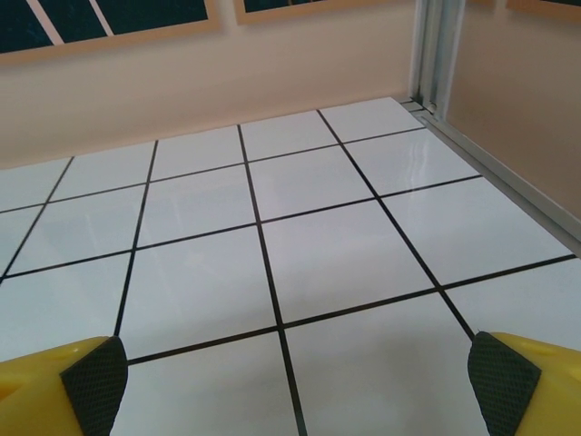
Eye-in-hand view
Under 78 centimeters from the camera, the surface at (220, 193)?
Yes
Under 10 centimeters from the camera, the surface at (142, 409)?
No
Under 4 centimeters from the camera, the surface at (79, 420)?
No
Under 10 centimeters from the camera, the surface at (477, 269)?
No
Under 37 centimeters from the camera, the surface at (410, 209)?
Yes
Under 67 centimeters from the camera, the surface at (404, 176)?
Yes
